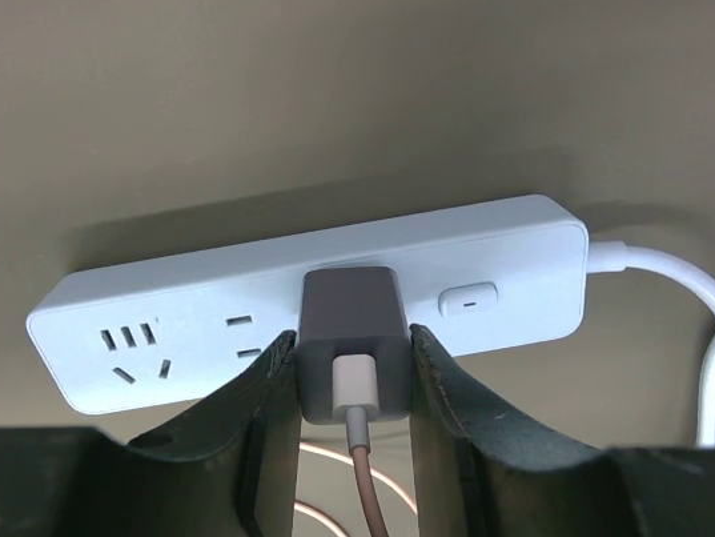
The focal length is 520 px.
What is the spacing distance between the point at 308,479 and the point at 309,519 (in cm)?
2.8

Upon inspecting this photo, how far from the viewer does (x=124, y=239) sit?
0.17 m

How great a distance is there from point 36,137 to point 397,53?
11.2 centimetres

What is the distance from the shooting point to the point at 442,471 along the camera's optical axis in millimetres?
81

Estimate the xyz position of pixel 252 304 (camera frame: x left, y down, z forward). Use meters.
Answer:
(0.032, 0.011, 0.159)

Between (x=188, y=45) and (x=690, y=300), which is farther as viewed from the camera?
(x=690, y=300)

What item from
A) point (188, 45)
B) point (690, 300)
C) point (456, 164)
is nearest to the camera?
point (188, 45)

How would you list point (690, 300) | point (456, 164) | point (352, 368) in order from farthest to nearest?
point (690, 300)
point (456, 164)
point (352, 368)

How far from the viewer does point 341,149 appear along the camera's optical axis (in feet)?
0.54

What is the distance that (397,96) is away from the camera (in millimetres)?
158

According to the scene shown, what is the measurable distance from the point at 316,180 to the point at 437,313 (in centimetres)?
5.8

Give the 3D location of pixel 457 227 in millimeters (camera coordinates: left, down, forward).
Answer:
(-31, -13, 160)

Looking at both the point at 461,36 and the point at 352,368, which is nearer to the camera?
the point at 352,368

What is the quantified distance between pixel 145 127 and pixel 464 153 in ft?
0.33

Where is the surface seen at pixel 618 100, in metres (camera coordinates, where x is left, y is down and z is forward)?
(-0.082, -0.053, 0.164)

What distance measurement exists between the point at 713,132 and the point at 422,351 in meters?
0.13

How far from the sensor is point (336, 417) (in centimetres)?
12.3

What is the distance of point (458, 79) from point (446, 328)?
0.08 metres

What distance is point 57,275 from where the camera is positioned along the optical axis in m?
0.18

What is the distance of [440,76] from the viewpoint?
0.514 ft

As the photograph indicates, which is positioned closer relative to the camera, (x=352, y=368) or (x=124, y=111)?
(x=352, y=368)

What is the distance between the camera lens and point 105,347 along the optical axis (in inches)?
6.39

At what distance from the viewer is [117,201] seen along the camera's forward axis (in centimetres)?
16.8
